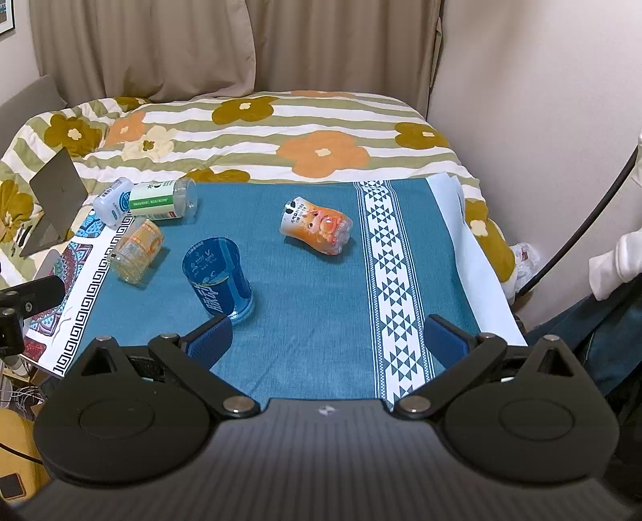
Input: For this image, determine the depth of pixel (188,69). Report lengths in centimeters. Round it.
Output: 120 cm
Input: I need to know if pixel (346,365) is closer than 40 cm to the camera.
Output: Yes
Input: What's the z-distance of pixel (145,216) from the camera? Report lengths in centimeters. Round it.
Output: 43 cm
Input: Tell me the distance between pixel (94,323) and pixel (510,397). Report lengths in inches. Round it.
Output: 18 in
